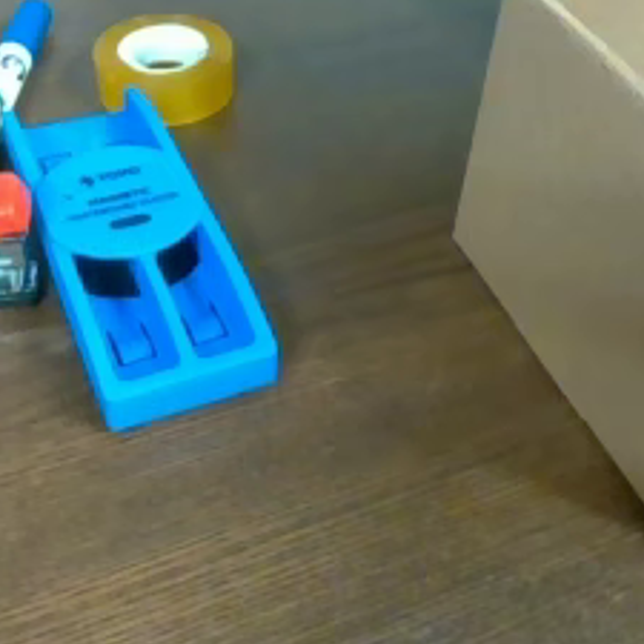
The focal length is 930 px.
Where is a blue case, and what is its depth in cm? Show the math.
Location: (158, 301)
Opposite edges: (56, 280), (214, 221)
Span in pixels = √((214 − 56)² + (280 − 221)²) = 169 px
Actual span ≈ 5.3 cm
Depth = focal length × actual span / span in pixels = 930 × 5.3 / 169 = 29.2 cm
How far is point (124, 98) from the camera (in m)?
0.36
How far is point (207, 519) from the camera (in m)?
0.26
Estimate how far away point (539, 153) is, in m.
0.27
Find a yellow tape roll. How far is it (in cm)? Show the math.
Location: (167, 55)
Opposite edges: (98, 70), (233, 70)
Span in pixels = 233 − 98 = 135 px
Actual span ≈ 5.2 cm
Depth = focal length × actual span / span in pixels = 930 × 5.2 / 135 = 35.8 cm
